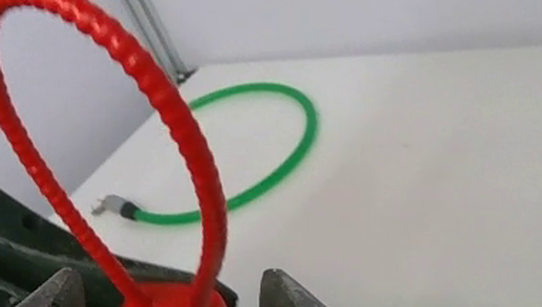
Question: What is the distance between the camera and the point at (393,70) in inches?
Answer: 31.4 inches

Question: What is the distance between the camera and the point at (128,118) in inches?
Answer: 40.7 inches

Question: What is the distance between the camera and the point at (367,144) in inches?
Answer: 27.2 inches

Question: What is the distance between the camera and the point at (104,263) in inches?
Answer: 6.8 inches

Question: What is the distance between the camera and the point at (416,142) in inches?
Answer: 26.1 inches

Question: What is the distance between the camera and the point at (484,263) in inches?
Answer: 19.8 inches

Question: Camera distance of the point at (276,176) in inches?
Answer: 27.5 inches

